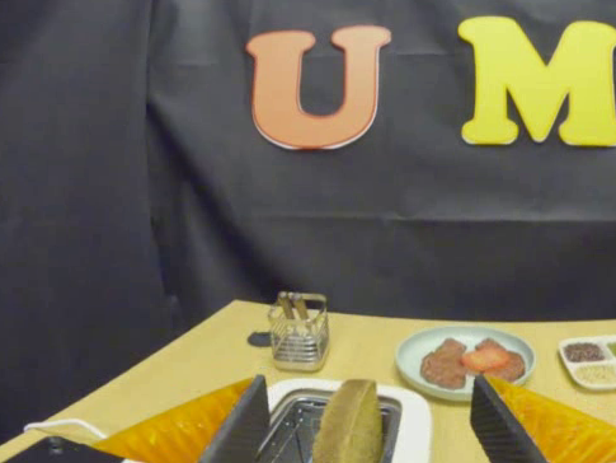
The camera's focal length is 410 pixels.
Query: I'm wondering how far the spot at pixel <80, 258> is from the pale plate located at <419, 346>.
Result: About 675mm.
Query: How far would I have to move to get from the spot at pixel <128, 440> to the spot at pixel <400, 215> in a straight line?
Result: About 760mm.
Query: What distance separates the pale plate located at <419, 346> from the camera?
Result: About 600mm.
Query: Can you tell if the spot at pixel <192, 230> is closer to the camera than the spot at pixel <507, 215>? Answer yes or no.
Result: No.
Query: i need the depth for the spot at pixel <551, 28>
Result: About 634mm.
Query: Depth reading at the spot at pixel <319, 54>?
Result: About 804mm.
